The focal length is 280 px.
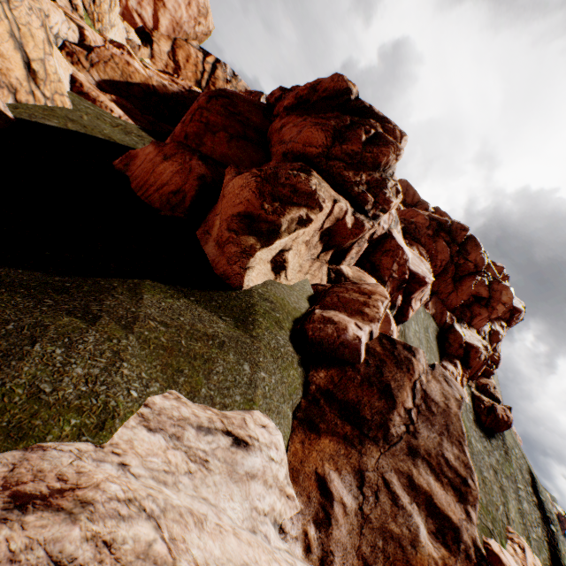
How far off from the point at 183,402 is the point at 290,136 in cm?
908

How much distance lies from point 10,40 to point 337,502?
971 inches

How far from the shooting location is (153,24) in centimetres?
4697

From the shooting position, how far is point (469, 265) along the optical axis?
42.9m

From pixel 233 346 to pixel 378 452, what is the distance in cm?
280

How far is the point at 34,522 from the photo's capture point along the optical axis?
1.73 meters

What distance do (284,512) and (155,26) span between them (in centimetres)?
6677

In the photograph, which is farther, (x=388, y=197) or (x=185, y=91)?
(x=185, y=91)

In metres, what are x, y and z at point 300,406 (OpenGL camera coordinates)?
(0.28, -1.97, -4.53)

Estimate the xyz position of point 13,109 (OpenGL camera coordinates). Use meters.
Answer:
(-14.73, 9.50, -15.48)

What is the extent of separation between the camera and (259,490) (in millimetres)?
3055

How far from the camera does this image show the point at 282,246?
6.79 meters

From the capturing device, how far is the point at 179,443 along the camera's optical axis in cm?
287

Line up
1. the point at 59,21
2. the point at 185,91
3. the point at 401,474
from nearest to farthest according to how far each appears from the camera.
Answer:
the point at 401,474 < the point at 59,21 < the point at 185,91

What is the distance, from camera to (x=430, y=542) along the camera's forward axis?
3.67 meters

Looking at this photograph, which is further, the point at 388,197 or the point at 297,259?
the point at 388,197

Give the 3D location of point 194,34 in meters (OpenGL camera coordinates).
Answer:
(-16.25, 45.52, -51.75)

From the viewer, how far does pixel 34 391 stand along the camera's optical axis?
261 cm

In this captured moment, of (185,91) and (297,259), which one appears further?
(185,91)

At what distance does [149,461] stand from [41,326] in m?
1.99

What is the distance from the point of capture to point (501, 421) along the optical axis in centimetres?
4394

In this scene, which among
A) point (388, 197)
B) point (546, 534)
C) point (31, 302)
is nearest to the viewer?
point (31, 302)

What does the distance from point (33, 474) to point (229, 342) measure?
2.53m
